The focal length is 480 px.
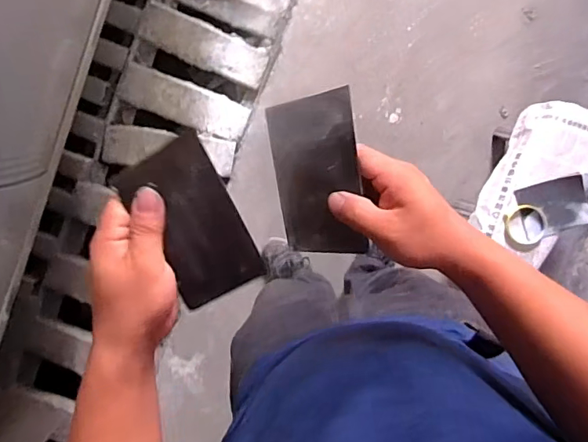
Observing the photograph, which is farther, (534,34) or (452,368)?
(534,34)

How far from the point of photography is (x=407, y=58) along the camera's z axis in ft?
4.129

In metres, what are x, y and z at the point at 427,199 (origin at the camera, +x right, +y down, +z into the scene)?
(0.101, -0.017, 0.357)

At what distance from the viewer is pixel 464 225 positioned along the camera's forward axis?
0.360 meters

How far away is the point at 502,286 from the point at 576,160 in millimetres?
819

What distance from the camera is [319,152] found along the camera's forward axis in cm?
37.3

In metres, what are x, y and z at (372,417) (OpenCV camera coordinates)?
(0.051, 0.125, 0.321)

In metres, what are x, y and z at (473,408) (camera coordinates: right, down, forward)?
(0.117, 0.120, 0.316)

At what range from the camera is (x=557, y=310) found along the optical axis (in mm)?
349

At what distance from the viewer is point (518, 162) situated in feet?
3.344

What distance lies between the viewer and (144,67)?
137.9cm

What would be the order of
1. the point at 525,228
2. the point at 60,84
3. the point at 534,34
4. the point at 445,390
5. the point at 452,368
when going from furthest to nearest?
the point at 534,34 > the point at 525,228 > the point at 60,84 > the point at 452,368 > the point at 445,390

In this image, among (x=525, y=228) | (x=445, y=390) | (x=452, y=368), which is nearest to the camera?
(x=445, y=390)

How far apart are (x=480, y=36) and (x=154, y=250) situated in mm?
1173

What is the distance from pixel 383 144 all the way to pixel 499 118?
0.316m

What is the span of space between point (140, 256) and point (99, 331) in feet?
0.197

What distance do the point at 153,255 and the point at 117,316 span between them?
0.156ft

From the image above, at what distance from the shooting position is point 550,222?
39.43 inches

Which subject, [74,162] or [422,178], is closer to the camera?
[422,178]

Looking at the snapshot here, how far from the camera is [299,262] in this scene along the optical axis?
1285 millimetres

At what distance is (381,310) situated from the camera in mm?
611

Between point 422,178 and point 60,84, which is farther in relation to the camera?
point 60,84

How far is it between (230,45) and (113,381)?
1175 mm
